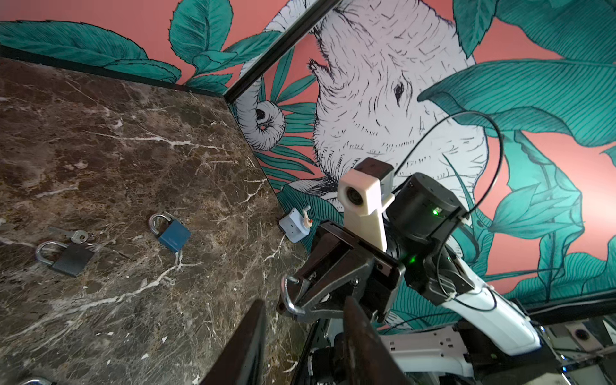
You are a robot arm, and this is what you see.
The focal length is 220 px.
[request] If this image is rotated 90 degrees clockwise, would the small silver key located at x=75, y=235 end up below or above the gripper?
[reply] above
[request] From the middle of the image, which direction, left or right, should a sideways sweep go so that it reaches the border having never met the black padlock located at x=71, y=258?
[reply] right
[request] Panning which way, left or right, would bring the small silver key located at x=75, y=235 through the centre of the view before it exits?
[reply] left
